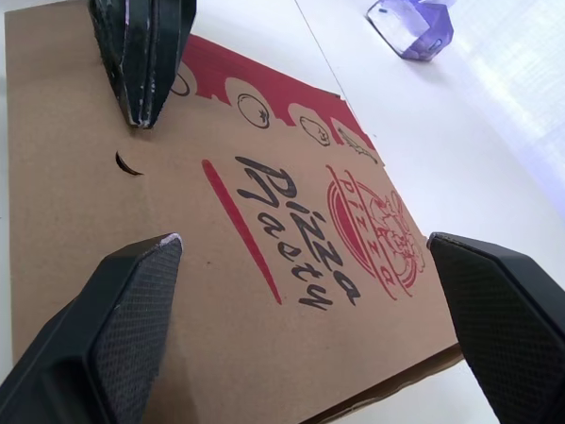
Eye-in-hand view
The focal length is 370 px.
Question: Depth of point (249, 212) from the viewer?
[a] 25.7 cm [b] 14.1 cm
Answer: [b]

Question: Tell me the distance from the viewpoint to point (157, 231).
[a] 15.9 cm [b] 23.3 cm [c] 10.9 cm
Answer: [c]

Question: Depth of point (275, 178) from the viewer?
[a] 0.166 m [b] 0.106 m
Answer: [a]

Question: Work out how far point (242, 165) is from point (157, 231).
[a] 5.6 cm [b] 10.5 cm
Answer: [a]

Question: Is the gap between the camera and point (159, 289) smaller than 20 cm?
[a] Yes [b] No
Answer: [a]

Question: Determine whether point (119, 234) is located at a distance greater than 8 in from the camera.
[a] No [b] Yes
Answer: [a]

